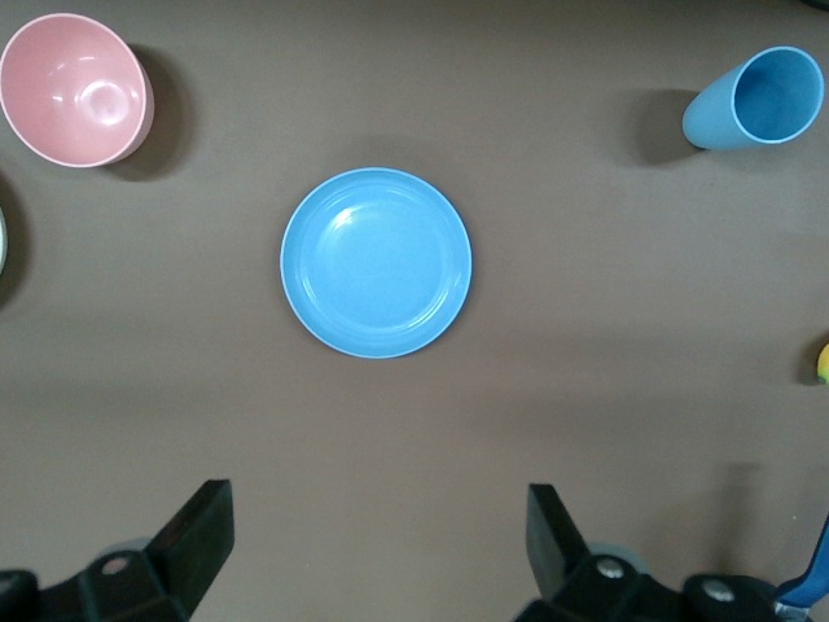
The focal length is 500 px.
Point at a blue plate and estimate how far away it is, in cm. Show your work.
Pixel: (376, 263)
Edges: (280, 263), (472, 263)
Apparent span = 472 - 280 = 192 px
Actual span ~ 20.2 cm
Distance from the camera = focal length * actual span / apparent span = 500 * 20.2 / 192 = 52.6 cm
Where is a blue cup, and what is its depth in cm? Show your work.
Pixel: (755, 100)
Edges: (732, 70), (779, 143)
Apparent span = sqrt((779 - 732)**2 + (143 - 70)**2) = 87 px
Actual span ~ 8.1 cm
Distance from the camera = focal length * actual span / apparent span = 500 * 8.1 / 87 = 46.6 cm
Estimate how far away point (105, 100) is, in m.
0.510
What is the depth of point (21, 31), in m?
0.462
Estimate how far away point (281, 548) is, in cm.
59.8
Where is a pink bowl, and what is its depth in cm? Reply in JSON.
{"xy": [73, 88], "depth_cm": 50.4}
